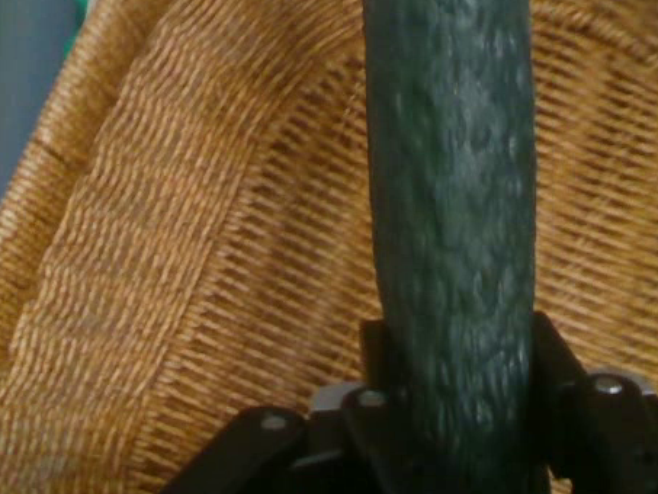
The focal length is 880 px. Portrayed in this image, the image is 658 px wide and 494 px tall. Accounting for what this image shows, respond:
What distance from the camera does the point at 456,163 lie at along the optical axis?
14.6 centimetres

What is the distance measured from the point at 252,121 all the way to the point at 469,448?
0.540ft

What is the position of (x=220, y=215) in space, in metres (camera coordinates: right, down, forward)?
(-0.036, -0.010, 0.292)

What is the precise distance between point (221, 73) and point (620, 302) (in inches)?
5.91

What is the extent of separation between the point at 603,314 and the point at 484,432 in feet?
0.509

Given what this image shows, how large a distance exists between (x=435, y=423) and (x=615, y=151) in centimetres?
17.8

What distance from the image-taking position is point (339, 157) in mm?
295

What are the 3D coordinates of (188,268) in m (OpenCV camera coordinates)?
(-0.047, 0.007, 0.290)

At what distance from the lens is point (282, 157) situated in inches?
11.57

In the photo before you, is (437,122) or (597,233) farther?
(597,233)

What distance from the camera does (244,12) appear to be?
272mm

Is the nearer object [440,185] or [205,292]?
[440,185]

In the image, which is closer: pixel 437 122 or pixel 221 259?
pixel 437 122

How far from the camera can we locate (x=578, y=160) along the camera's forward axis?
30.0 centimetres

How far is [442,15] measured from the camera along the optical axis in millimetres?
144

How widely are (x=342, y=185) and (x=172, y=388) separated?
0.290 feet

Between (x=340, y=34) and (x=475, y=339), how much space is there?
0.159 m

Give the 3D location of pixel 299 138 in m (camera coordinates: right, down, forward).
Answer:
(-0.010, -0.037, 0.294)

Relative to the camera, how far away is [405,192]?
150mm

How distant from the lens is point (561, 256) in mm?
296

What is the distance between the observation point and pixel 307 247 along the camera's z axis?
296 mm
